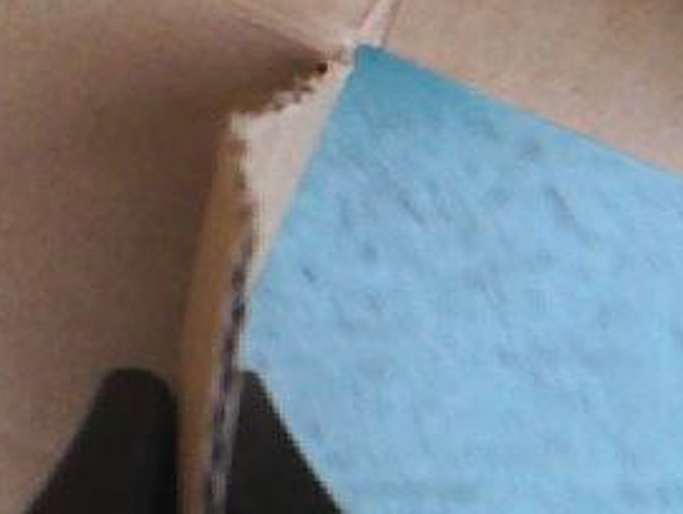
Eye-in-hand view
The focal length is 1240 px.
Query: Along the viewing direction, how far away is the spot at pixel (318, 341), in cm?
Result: I'd say 23.2 centimetres.
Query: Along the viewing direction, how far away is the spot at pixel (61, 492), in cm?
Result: I'd say 9.4 centimetres.
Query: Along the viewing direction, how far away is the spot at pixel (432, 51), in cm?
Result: I'd say 22.7 centimetres.
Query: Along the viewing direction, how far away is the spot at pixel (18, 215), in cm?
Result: I'd say 21.3 centimetres.
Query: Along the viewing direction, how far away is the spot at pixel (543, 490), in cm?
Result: I'd say 25.5 centimetres.
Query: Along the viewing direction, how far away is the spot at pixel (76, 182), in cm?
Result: I'd say 21.5 centimetres.
